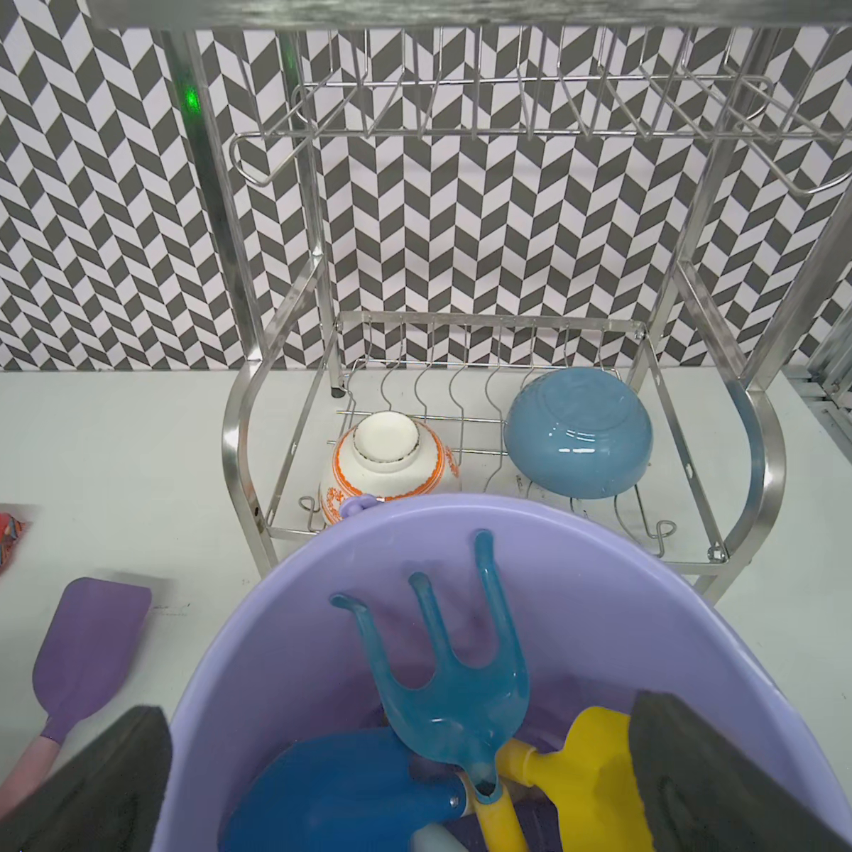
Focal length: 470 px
1. Want to know: the blue rake @ (449, 685) or the yellow spade @ (587, 767), nearer the gripper tips?
A. the blue rake
B. the yellow spade
A
2. Operator here: in the gripper camera, should I jog up or down to aim at the dark blue trowel @ (339, 798)?
A. down
B. up
A
3. Check: the dark blue trowel @ (339, 798) lies to the left of the end effector?
A. Yes
B. No
A
4. How far forward until the jaws are level with the dark blue trowel @ (339, 798)?
A. 3.7 in
B. 0.8 in
C. 1.4 in
D. 2.3 in
D
5. Which direction and how far sideways to align the fingertips with the lavender bucket @ (463, 513)?
A. right by 1.6 in
B. left by 1.6 in
A
